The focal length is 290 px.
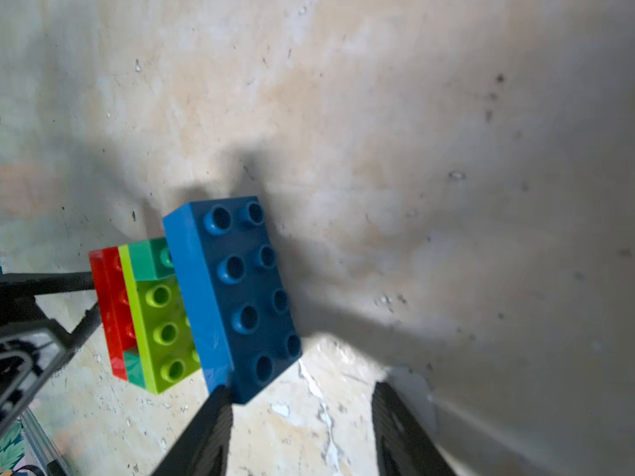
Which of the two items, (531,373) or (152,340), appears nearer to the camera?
(531,373)

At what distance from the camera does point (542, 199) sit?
71 millimetres

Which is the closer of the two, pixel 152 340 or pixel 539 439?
pixel 539 439

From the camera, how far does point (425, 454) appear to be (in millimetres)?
71

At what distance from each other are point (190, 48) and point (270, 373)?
130 mm

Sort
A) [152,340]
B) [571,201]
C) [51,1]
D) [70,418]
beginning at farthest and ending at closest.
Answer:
[70,418] > [51,1] > [152,340] > [571,201]

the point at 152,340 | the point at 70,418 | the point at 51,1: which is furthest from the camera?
the point at 70,418

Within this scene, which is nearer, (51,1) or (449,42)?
(449,42)

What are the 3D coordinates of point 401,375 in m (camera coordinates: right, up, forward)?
(0.026, -0.041, 0.096)

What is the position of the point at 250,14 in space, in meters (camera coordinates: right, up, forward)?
(-0.025, 0.077, 0.104)

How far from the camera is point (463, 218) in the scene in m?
0.08

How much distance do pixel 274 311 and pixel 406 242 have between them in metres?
0.05

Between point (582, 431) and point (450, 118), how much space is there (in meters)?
0.08

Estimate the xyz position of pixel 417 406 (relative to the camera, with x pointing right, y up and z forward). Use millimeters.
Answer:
(31, -49, 95)

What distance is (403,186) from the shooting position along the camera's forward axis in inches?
3.39

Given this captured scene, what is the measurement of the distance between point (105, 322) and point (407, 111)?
165mm

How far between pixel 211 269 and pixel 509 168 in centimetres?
8.6

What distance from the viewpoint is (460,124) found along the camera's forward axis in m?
0.08

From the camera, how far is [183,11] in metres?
0.12

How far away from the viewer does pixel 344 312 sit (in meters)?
0.10

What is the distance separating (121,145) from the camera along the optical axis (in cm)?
16.8

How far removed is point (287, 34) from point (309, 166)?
0.04 meters

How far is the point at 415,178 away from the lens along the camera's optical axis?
84 mm
